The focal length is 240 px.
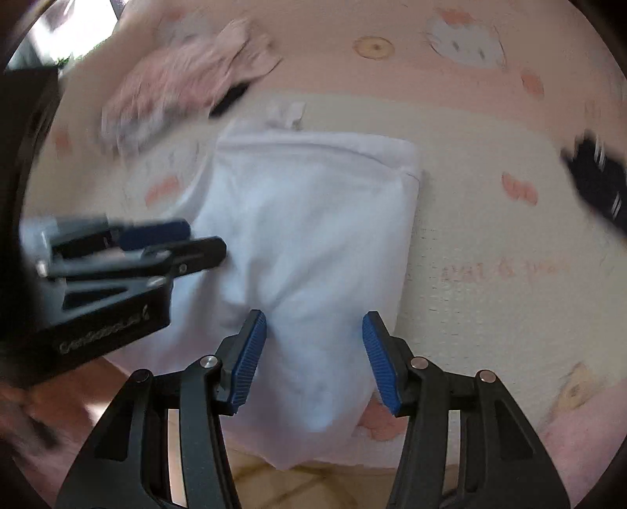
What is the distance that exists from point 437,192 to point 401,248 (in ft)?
0.348

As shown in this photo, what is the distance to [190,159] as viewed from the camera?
277mm

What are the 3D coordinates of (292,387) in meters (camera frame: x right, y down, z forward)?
(-0.012, 0.077, 0.132)

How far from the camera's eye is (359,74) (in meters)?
0.319

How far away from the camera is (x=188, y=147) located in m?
0.292

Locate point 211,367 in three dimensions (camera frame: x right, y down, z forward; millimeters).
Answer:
(-37, 40, 77)

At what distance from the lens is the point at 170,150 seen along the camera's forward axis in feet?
0.977

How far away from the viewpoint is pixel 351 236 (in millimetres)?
158

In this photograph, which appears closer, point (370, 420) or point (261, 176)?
point (370, 420)

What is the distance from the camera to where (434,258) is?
0.611 ft

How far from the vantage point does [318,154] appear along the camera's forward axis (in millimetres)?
184

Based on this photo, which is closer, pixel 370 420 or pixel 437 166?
pixel 370 420

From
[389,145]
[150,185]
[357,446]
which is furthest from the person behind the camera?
[150,185]

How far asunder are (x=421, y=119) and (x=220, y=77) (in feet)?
1.052

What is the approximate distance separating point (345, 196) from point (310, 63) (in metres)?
0.370

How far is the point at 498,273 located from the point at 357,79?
35.6 cm

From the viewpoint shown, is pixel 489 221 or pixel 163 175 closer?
pixel 489 221

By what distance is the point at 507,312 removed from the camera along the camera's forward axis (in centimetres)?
15.6

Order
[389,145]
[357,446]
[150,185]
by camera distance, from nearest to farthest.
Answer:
[357,446] → [389,145] → [150,185]

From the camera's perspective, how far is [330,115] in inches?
11.03

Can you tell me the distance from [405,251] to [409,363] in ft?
0.303

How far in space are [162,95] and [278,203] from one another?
0.339 meters

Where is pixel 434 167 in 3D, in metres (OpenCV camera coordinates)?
(0.135, -0.101, 0.228)
